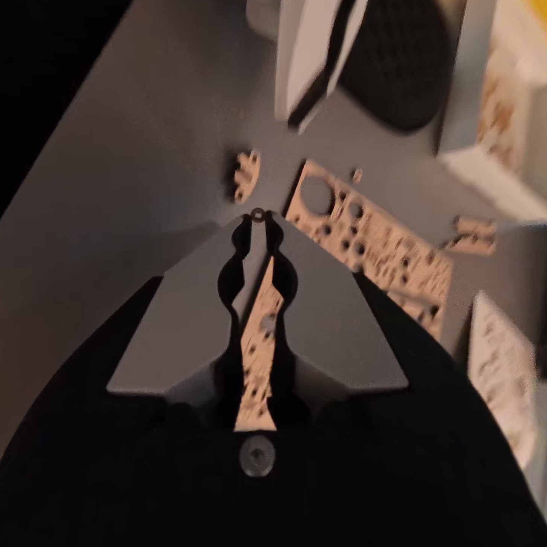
Q1. Not the pixel distance, the real one: how far is the spot at pixel (267, 48) from the white box at (500, 116)? Measure in mm. Tell me briefly.
A1. Just about 296mm.

Q2. Give me the depth of the spot at pixel (94, 6). Measure in mm. Answer in a sentence.
A2. The spot at pixel (94, 6) sits about 207mm away.

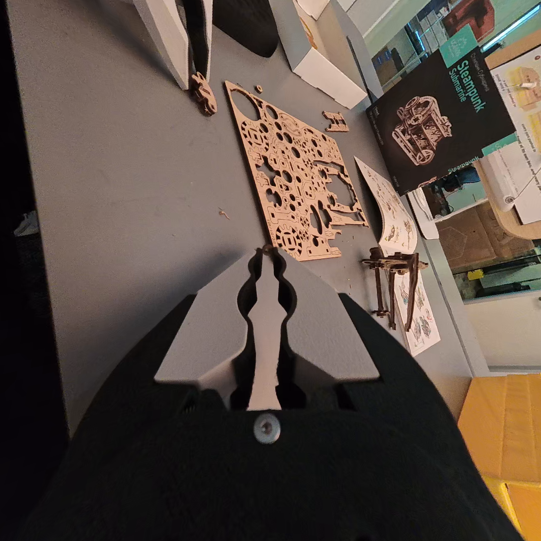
Q3. Not the pixel distance, the real one: how far is the open booklet at (392, 228) from the partly built model at (392, 278)? Measure in mm. Tell me briefly.
A3. Just about 92mm.

Q4. Give me the depth of the partly built model at (392, 278). Measure in mm. Answer in a sentence.
A4. The partly built model at (392, 278) sits about 284mm away.

